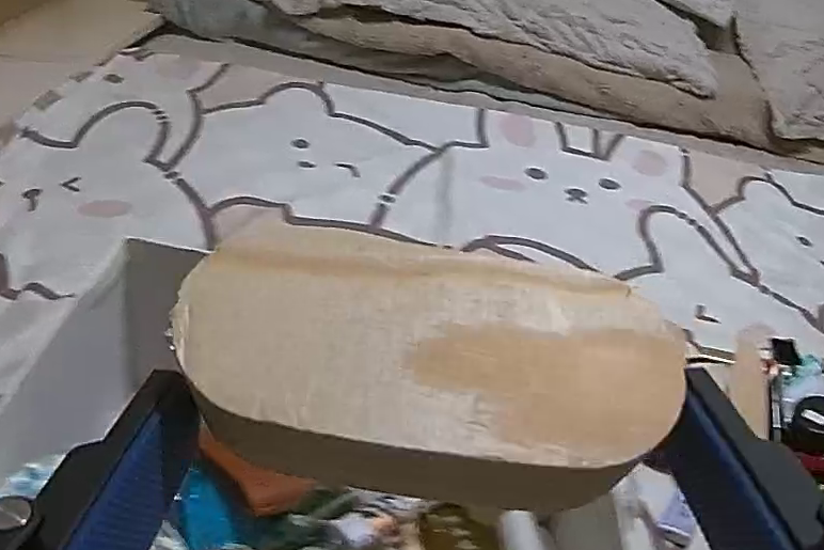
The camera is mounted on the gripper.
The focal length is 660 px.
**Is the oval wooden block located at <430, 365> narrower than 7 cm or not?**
Yes.

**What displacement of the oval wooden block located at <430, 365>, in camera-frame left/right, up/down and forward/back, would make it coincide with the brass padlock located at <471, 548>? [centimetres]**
right: 2 / down: 14 / forward: 19

